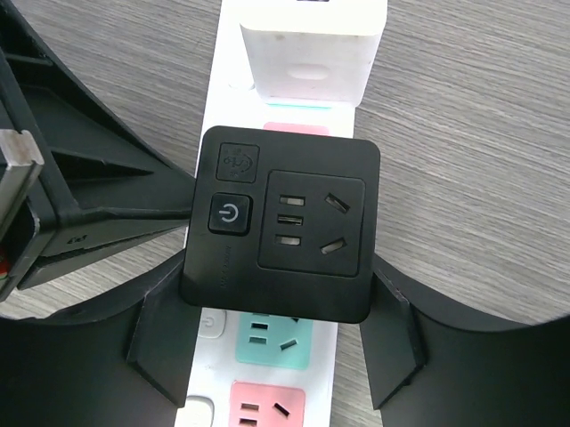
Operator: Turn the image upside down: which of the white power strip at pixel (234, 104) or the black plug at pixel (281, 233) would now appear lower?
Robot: the white power strip
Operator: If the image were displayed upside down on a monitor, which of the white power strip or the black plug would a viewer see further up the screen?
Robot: the black plug
